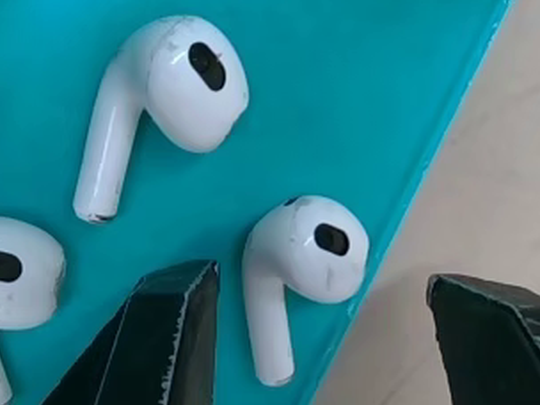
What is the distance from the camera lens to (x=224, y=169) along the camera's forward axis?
0.357 feet

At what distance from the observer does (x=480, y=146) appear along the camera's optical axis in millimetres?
112

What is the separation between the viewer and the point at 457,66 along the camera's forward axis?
0.372 feet

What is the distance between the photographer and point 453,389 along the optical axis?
0.099m

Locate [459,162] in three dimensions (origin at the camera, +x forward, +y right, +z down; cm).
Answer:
(11.2, 3.0, -0.6)

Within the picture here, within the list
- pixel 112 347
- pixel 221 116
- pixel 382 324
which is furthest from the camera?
pixel 382 324

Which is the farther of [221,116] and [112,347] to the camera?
[221,116]

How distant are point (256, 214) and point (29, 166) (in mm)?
35

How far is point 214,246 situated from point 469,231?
0.042 meters

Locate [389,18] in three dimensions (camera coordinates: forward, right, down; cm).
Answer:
(10.8, 1.8, -2.8)

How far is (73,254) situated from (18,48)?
3.1 centimetres

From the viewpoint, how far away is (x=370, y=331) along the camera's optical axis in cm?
11.6

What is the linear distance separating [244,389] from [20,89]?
5.9 centimetres

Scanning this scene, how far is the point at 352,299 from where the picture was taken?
0.374 feet

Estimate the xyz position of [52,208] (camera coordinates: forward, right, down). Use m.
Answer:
(0.103, -0.032, 0.001)

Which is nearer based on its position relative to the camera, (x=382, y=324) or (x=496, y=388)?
(x=496, y=388)

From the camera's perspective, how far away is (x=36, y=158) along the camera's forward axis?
10.0 cm

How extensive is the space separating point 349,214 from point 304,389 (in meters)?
0.034

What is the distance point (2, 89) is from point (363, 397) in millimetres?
74

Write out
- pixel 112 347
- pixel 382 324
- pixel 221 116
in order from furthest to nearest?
pixel 382 324 > pixel 221 116 > pixel 112 347

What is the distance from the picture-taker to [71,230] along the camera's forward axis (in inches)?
4.17

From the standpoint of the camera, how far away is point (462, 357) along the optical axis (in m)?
0.095

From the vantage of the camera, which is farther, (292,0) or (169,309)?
(292,0)
